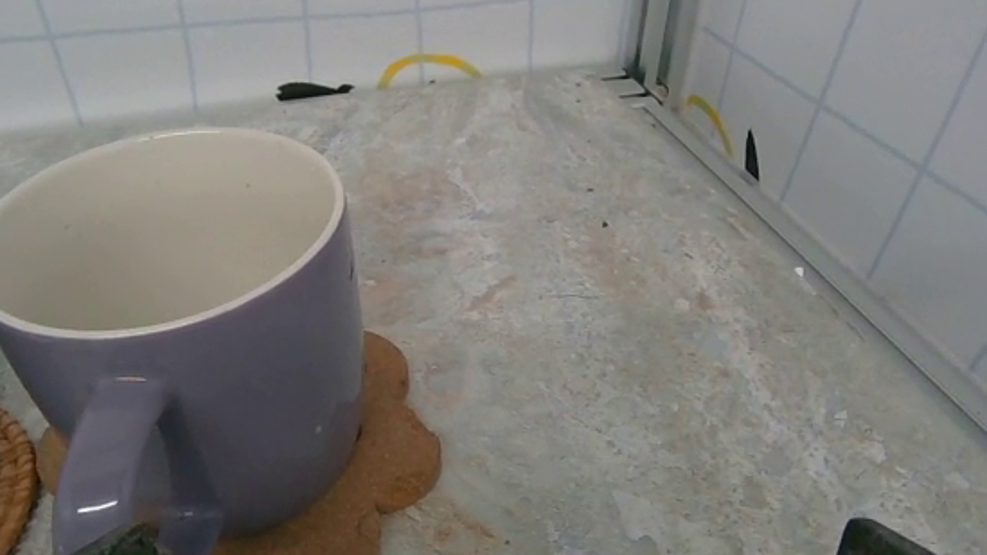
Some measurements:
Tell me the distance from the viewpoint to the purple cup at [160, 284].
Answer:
212 mm
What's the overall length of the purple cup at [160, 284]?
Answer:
114 mm
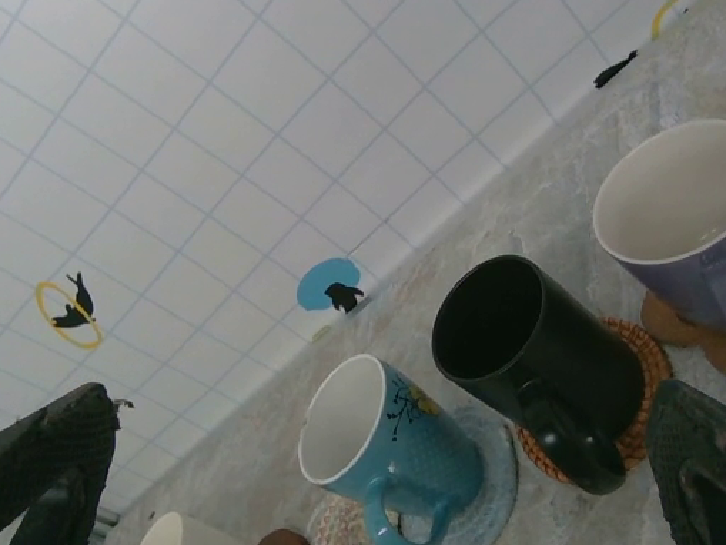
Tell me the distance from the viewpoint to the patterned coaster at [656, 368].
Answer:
321 mm
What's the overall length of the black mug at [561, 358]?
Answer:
121 mm
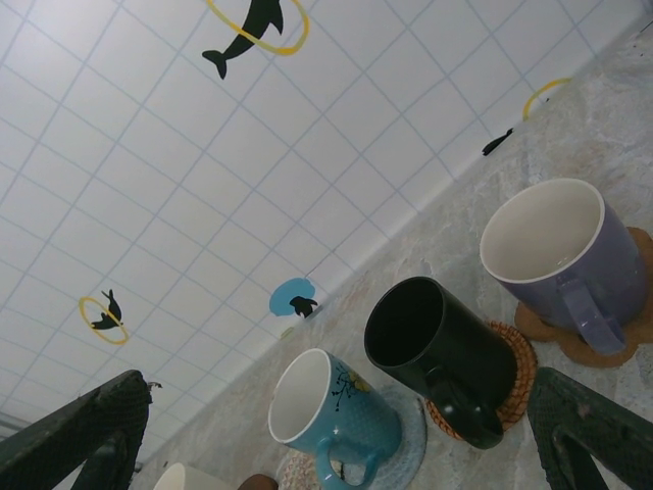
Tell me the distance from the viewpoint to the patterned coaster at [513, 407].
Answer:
302 mm
